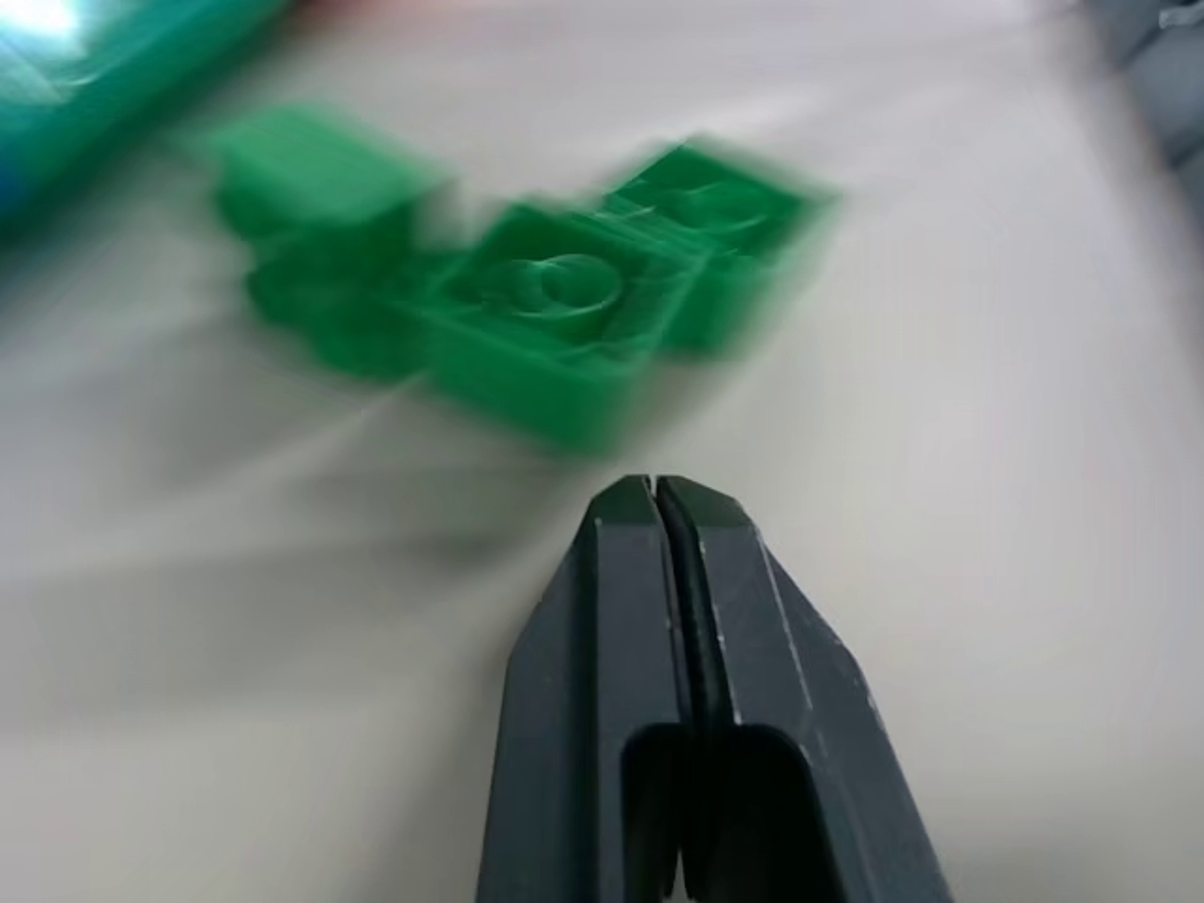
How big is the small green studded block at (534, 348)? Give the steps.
Physical span ~ 3.4 cm
Edges: (500, 418), (597, 219)
Span in the image = sqrt((597 - 500)**2 + (418 - 219)**2) = 221 px
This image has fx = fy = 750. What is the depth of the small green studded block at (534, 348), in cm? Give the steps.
Depth = focal length * physical span / span in the image = 750 * 3.4 / 221 = 11.5 cm
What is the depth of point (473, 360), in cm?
10.5
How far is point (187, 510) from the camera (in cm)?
11.2
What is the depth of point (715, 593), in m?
0.069
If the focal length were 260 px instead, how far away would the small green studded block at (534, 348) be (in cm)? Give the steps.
Depth = focal length * physical span / span in the image = 260 * 3.4 / 221 = 4.0 cm
